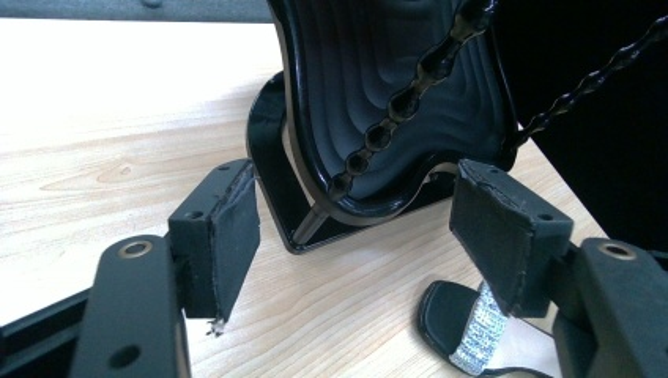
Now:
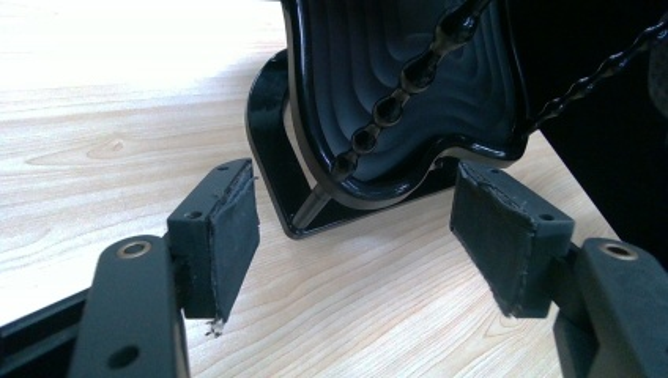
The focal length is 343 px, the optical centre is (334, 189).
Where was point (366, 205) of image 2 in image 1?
[362, 221]
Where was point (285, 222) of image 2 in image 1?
[286, 238]
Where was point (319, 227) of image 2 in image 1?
[319, 241]
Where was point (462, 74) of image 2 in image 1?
[451, 93]
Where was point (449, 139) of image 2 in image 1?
[440, 155]
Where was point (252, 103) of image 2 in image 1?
[252, 122]
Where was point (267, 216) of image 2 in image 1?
[268, 233]
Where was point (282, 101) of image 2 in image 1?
[281, 120]
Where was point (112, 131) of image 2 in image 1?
[120, 156]
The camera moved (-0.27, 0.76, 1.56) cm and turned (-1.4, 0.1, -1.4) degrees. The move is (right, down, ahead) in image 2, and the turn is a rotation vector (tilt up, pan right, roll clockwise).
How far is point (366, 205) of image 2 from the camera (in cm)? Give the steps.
Match in image 1: (362, 221)
Lens distortion: small
With the camera's turn undone = (362, 221) rotated by (1.4, -0.1, 1.4) degrees = (361, 213)
Disparity in y = 213 − 205 = 8 px, too small to triangulate
Depth by eye ≈ 25.8 cm
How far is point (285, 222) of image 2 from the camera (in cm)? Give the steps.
Match in image 1: (286, 238)
Lens distortion: small
With the camera's turn undone = (286, 238) rotated by (1.4, -0.1, 1.4) degrees = (284, 228)
Disparity in y = 228 − 222 = 6 px, too small to triangulate
Depth by eye ≈ 32.1 cm
